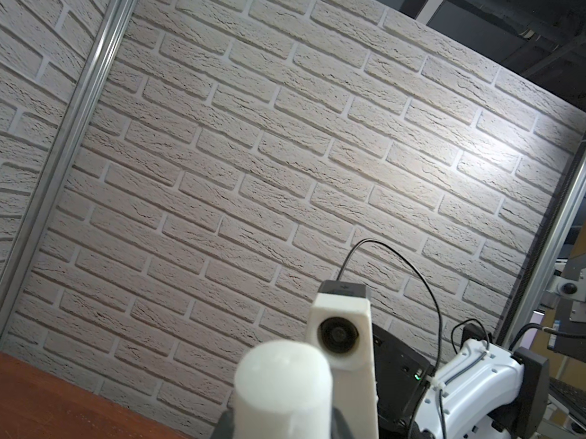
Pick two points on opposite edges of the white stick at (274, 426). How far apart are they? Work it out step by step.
Physical span ~ 2.3 cm
Edge pixels: (233, 425), (331, 428)
Span in the image = sqrt((331 - 233)**2 + (428 - 425)**2) = 98 px
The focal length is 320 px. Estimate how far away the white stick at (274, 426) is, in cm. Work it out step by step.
Depth = focal length * physical span / span in the image = 320 * 2.3 / 98 = 7.5 cm
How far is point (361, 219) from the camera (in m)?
0.692
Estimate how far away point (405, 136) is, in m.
0.683
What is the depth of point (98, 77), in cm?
66.2
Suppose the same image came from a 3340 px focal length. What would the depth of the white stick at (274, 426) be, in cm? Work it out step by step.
Depth = focal length * physical span / span in the image = 3340 * 2.3 / 98 = 78.4 cm
